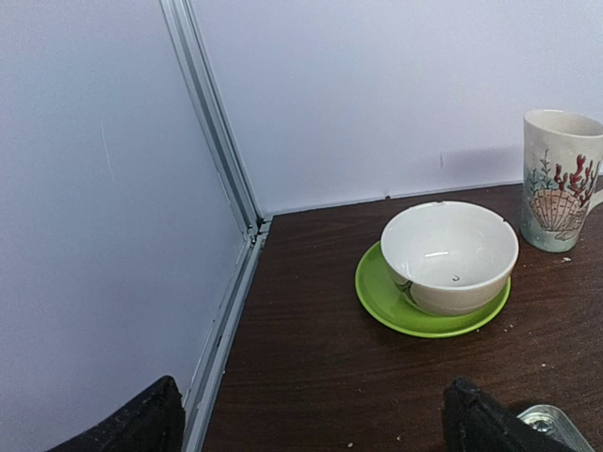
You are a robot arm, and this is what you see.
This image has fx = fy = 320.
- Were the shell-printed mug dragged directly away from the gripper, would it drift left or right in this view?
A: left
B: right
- B
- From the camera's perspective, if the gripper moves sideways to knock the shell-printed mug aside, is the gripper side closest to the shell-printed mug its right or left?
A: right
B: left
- A
